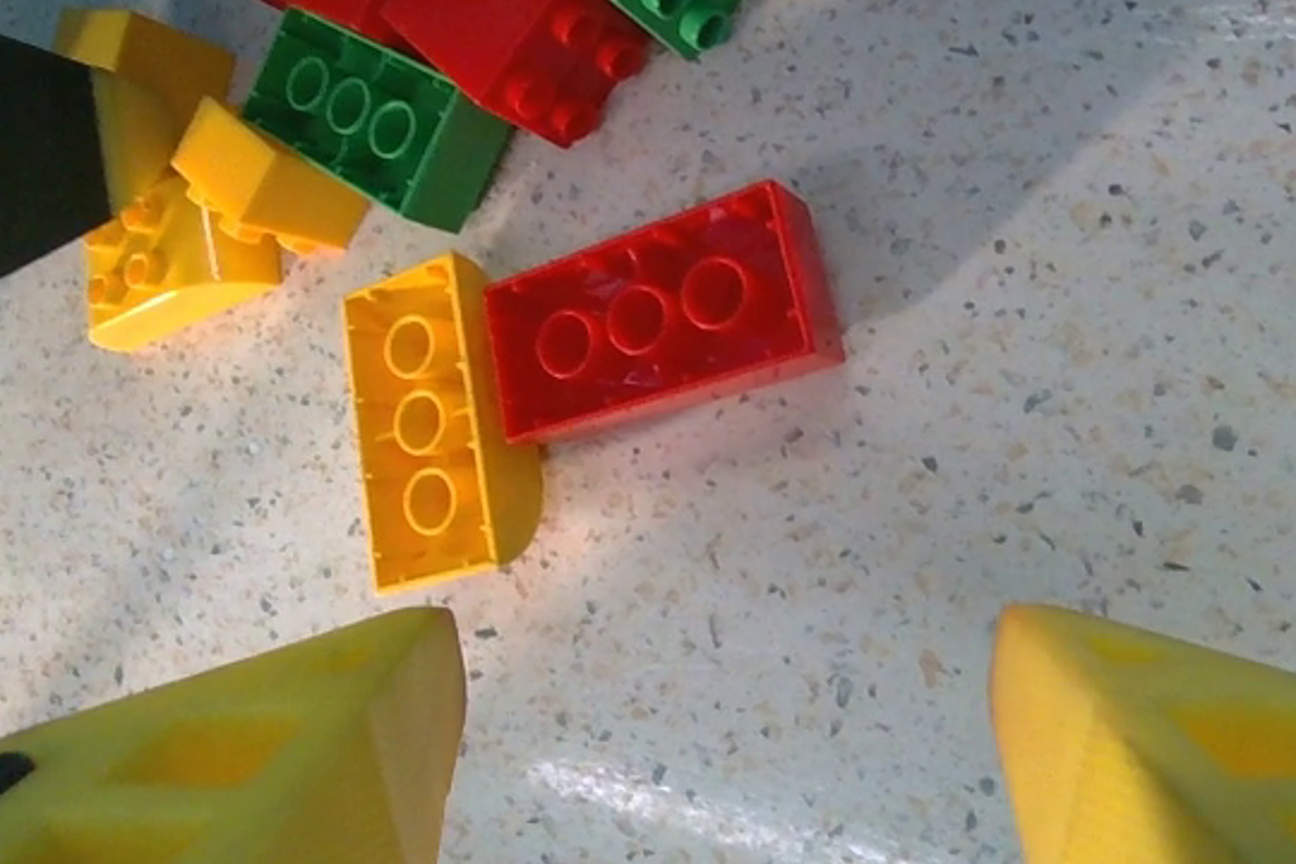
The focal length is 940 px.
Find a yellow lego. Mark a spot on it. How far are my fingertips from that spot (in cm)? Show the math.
Where the fingertips would meet: at (725, 656), depth ≈ 9.3 cm
Yellow lego: at (454, 495), depth ≈ 18.2 cm
Forward = object depth − fingertip depth = 18.2 − 9.3 = 8.9 cm
Right of the fingertips ≈ -5.1 cm
Down from the fingertips ≈ 0.2 cm
Total distance = √(forward² + right² + down²) = √(8.9² + (-5.1)² + 0.2²) = 10.3 cm
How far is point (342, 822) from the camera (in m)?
0.065
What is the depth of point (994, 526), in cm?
16.0
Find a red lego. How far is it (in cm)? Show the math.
Pixel: (704, 303)
Edge pixels: (493, 357), (822, 268)
Span in pixels = √((822 − 493)² + (357 − 268)²) = 341 px
Real span ≈ 6.6 cm
Distance = focal length × real span ÷ span in pixels = 940 × 6.6 ÷ 341 = 18.2 cm
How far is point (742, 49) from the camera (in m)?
0.195
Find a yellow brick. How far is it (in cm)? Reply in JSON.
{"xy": [246, 176], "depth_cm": 21.0}
